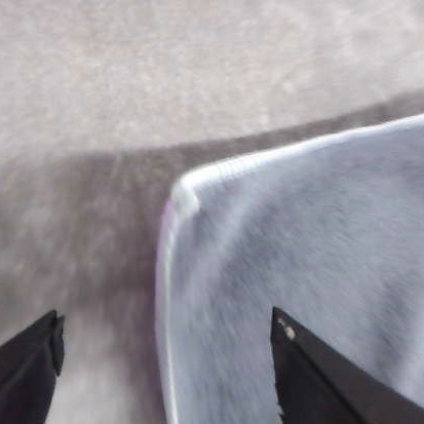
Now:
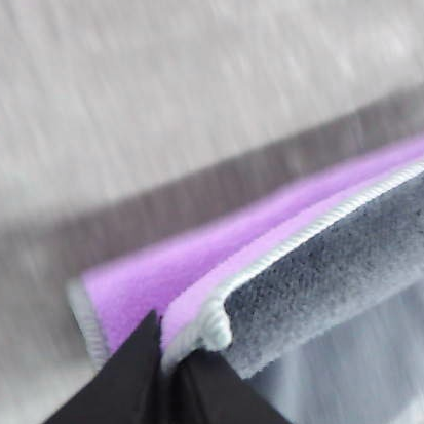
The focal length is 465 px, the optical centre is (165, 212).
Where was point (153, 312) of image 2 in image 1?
on the gripper
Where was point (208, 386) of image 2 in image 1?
on the gripper
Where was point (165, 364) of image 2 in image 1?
on the gripper
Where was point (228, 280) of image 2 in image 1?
moved
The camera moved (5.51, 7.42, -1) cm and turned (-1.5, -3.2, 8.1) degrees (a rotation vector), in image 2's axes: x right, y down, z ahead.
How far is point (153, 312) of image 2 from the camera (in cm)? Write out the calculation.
In image 1: it moves with the camera, so can't triangulate
Depth ≈ 12.3 cm
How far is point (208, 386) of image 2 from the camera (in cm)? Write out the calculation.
In image 1: it moves with the camera, so can't triangulate
Depth ≈ 8.5 cm
